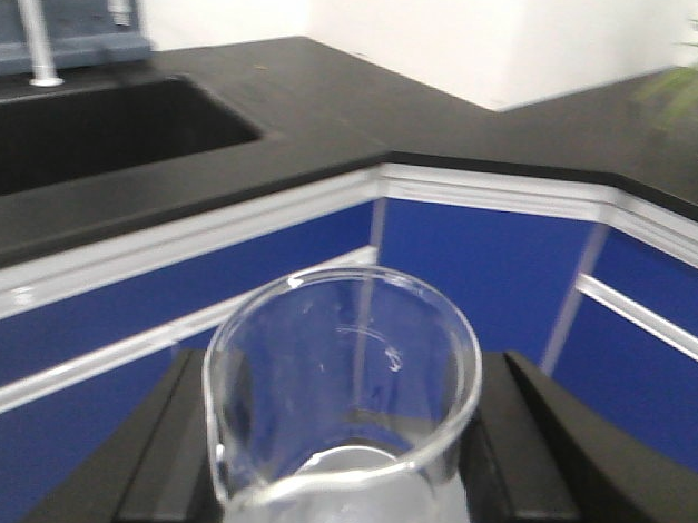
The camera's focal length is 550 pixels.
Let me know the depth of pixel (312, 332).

Roughly 130mm.

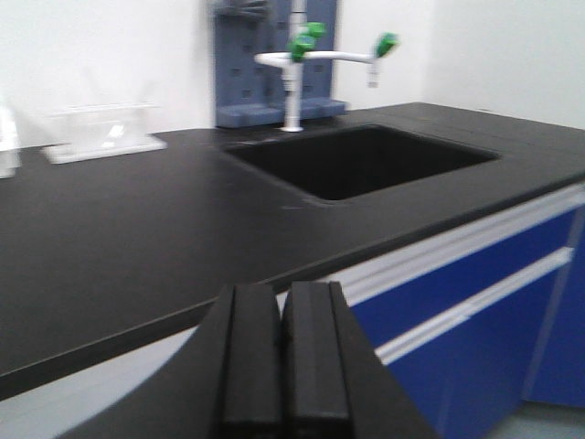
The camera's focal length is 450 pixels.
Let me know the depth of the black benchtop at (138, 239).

Roughly 560mm.

